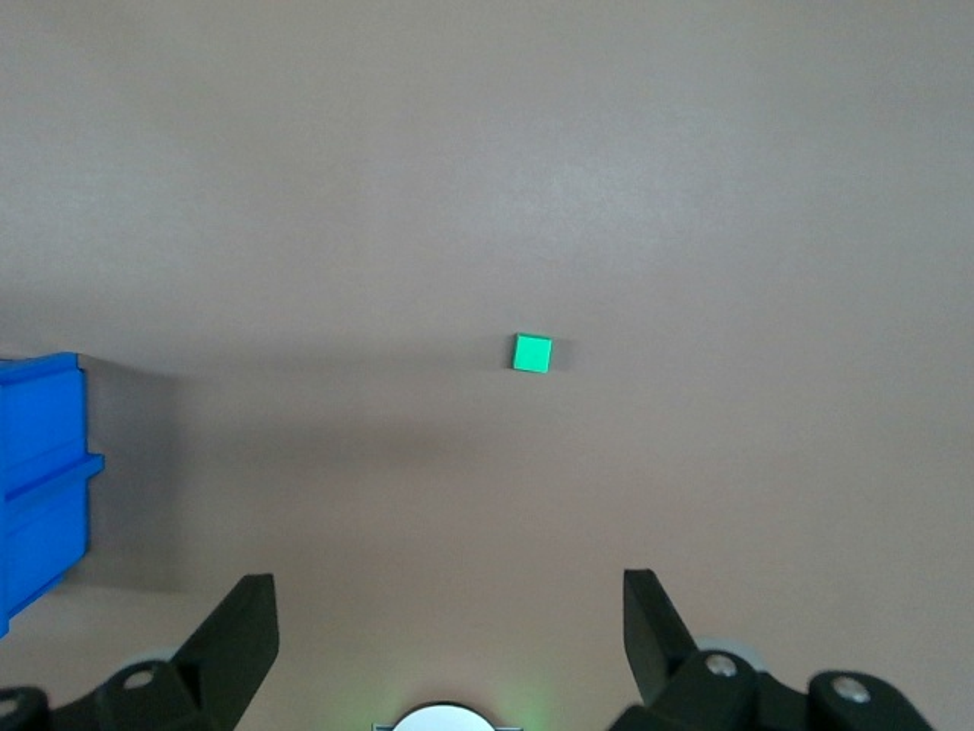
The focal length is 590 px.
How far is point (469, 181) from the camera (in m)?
0.611
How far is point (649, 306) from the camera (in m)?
0.632
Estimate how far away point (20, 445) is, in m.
0.563
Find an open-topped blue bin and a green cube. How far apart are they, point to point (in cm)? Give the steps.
Open-topped blue bin: at (40, 457), depth ≈ 59.2 cm
Green cube: at (531, 355), depth ≈ 61.0 cm
Offset in the image plane ≈ 51.0 cm
Depth offset = 61.0 − 59.2 = 1.8 cm
Distance = √(offset in the image plane² + depth offset²) = √(51.0² + 1.8²) = 51.0 cm
